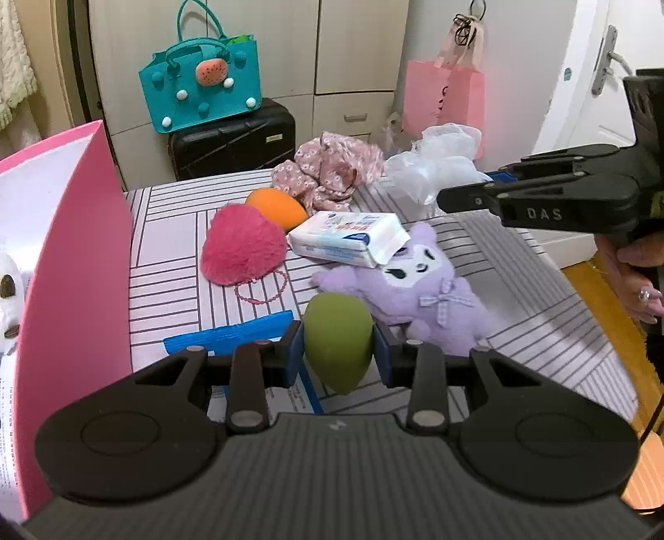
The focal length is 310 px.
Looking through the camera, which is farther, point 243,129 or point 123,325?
point 243,129

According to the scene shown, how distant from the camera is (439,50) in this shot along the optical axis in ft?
2.604

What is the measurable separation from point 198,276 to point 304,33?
0.891 metres

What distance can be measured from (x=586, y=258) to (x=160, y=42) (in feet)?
6.544

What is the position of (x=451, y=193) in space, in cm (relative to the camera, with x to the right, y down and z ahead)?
(7.7, -4.2, 19.3)

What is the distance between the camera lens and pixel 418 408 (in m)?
0.062

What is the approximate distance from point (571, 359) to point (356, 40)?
1054 mm

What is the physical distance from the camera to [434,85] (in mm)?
778

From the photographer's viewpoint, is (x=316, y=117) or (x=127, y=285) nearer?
(x=127, y=285)

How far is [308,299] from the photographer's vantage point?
216 mm

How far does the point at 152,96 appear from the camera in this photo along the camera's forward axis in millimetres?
566

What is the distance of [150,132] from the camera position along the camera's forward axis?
0.767 metres

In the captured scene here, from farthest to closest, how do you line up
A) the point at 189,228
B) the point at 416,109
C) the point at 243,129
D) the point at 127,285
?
the point at 416,109 > the point at 243,129 > the point at 189,228 > the point at 127,285

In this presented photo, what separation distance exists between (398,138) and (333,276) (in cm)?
100.3

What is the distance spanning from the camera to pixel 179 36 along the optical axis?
23.46 inches

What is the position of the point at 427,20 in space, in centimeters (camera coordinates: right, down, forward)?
(31.3, -80.1, 78.8)

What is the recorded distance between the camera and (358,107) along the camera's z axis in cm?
105.8

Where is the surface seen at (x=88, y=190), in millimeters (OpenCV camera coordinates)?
(-155, -42, 145)

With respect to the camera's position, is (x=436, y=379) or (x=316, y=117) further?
(x=316, y=117)

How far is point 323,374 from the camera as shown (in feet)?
0.464

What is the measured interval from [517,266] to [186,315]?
286 mm

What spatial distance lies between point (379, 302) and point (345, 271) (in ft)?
0.104

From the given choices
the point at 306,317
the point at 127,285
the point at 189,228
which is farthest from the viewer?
the point at 189,228
